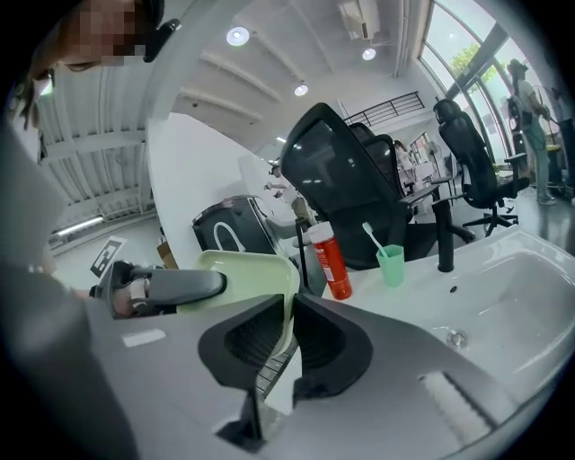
The spot at pixel (205, 162) from the spot at pixel (206, 216), distance?
(A) 1090mm
(B) 1748mm
=> (B) 1748mm
Based on this photo, what's the distance between the soap dish seen at (248, 269) and the spot at pixel (239, 282)?
(A) 17mm
(B) 37mm
=> (A) 17mm
What depth would a depth sensor at the camera report for the spot at pixel (373, 160)?
(A) 123mm
(B) 290mm
(C) 189mm
=> (B) 290mm
So how much further back is the spot at pixel (205, 162) than the soap dish seen at (248, 269), then?
(A) 1949mm
(B) 3045mm
=> (A) 1949mm
I wonder if the spot at pixel (248, 198) is further away from the camera than the spot at pixel (206, 216).
(A) Yes
(B) No
=> (A) Yes
Is the spot at pixel (236, 124) in front of the spot at pixel (185, 309), as seen from the camera?
(A) Yes
(B) No
=> (B) No
Let me know the depth of the spot at pixel (239, 282).
(A) 127mm
(B) 74mm
=> (A) 127mm
